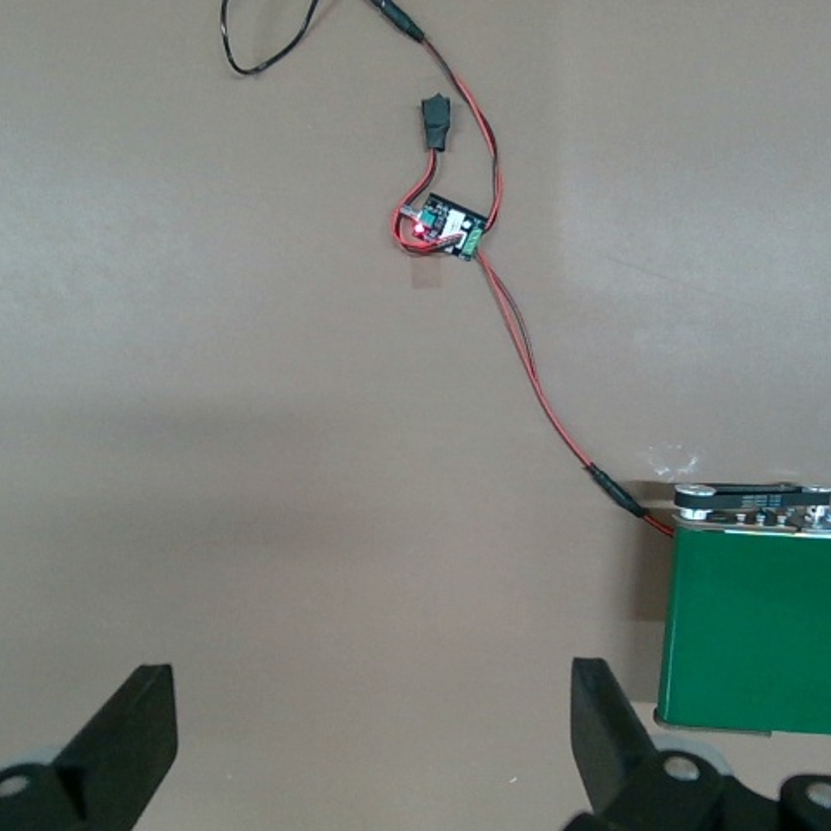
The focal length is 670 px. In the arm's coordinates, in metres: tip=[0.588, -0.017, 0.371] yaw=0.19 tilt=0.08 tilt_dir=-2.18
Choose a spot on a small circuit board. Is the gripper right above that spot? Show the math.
Small circuit board: at (442, 217)
Spot straight below the gripper: (435, 431)
Gap right in the picture ≈ 0.007 m
Gap up in the picture ≈ 0.165 m
Picture right, in the arm's axes = (cos(yaw), sin(yaw)) = (cos(0.19), sin(0.19)) = (0.982, 0.189)
Picture up, in the arm's axes = (-sin(yaw), cos(yaw)) = (-0.189, 0.982)
Move = gap right × picture right + gap up × picture up = 0.007 × (0.982, 0.189) + 0.165 × (-0.189, 0.982) = (-0.024, 0.163) m
Goal = tip + move = (0.588, -0.017) + (-0.024, 0.163) = (0.564, 0.146) m
Length of the move = √((-0.024)² + 0.163²) = 0.165 m
Lined up (within 0.02 m)? 0.165 ≥ 0.02, so no
